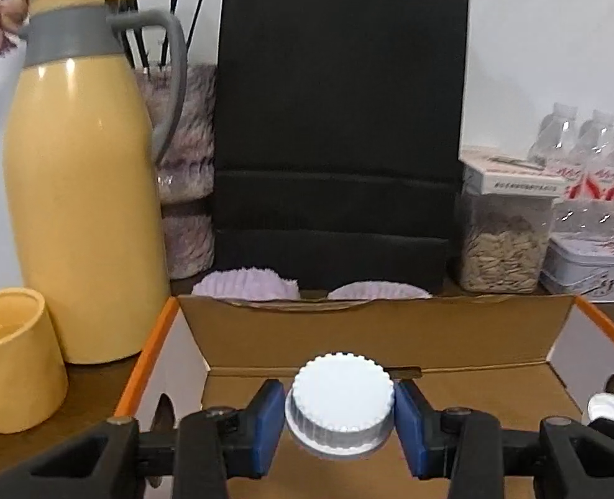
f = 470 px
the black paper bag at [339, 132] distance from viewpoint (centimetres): 46
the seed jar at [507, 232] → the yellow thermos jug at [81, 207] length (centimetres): 42
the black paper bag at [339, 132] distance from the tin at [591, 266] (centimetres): 32
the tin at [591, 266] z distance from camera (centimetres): 46
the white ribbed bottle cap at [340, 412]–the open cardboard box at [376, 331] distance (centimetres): 22
